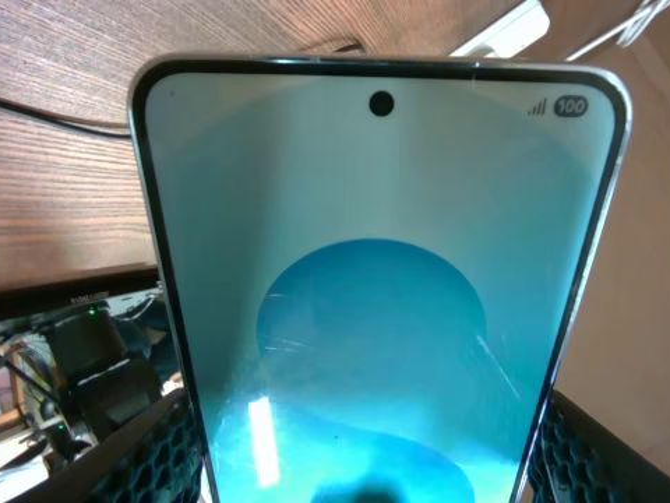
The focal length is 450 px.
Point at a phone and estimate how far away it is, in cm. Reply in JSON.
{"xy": [380, 190], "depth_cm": 7.2}
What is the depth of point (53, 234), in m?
0.35
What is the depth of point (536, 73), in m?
0.06
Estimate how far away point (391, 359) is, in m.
0.09
